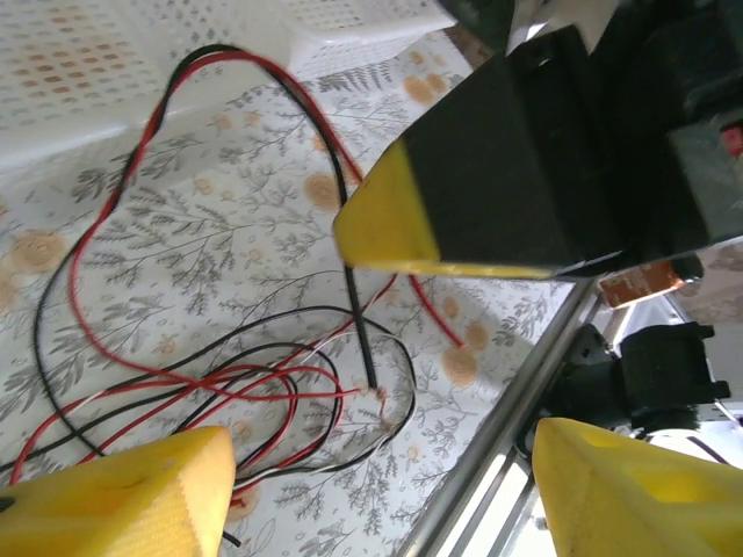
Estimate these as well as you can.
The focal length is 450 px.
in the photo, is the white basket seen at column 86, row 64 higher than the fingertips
Yes.

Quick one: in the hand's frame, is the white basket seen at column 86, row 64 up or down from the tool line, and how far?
It's 7.0 cm up.

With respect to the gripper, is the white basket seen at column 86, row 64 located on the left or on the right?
Left, judging by the image.

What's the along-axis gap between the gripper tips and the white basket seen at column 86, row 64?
Looks like 30.4 cm.

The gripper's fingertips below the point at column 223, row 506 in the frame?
No.

